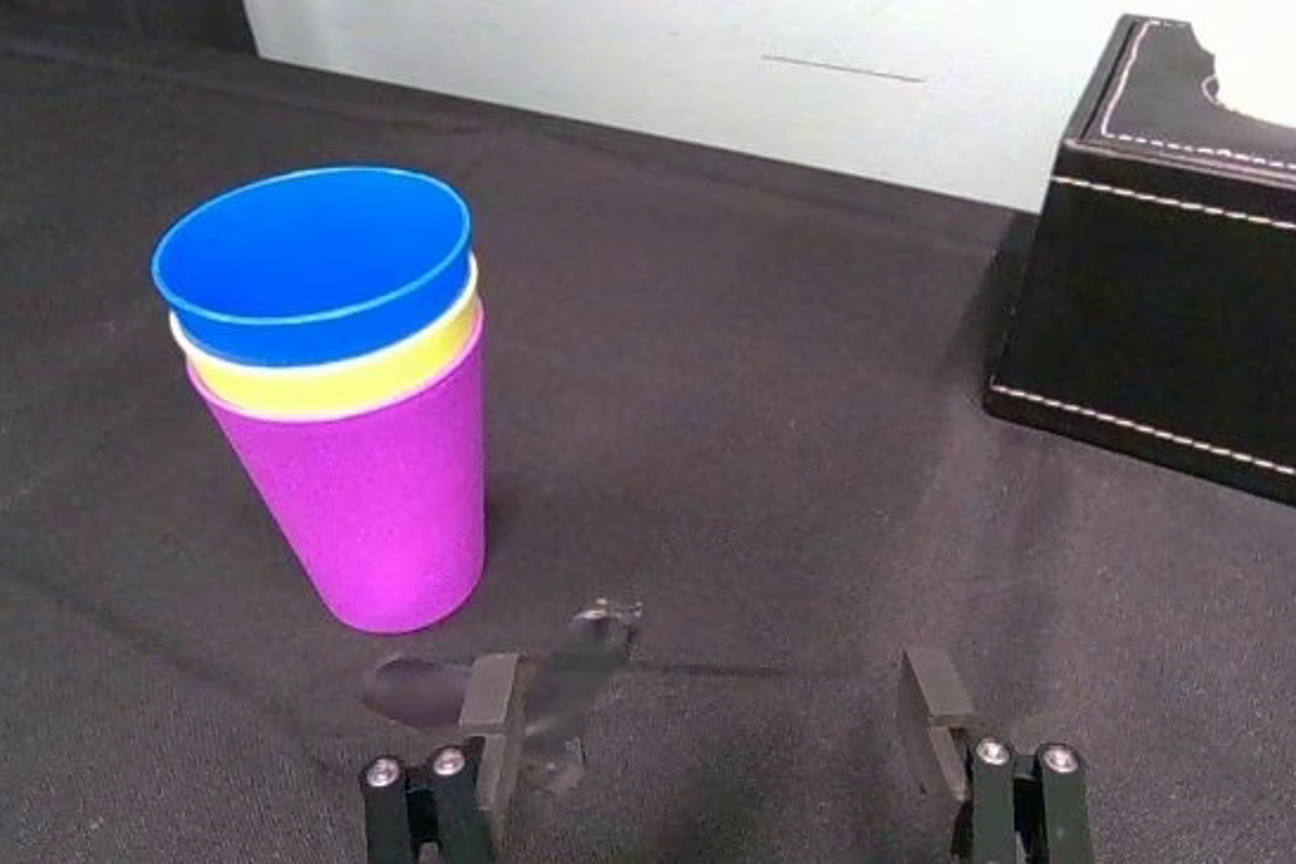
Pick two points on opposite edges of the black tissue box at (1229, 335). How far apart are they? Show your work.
True size ~ 10.0 cm
Opposite edges: (1189, 470), (1292, 128)
Size in pixels = sqrt((1292 - 1189)**2 + (470 - 128)**2) = 357 px
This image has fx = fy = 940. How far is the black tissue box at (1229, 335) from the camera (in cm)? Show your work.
Depth = focal length * true size / size in pixels = 940 * 10.0 / 357 = 26.3 cm
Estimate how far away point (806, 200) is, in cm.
42.3
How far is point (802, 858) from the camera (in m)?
0.195
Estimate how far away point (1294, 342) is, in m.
0.245
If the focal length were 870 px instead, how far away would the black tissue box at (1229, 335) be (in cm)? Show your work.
Depth = focal length * true size / size in pixels = 870 * 10.0 / 357 = 24.4 cm
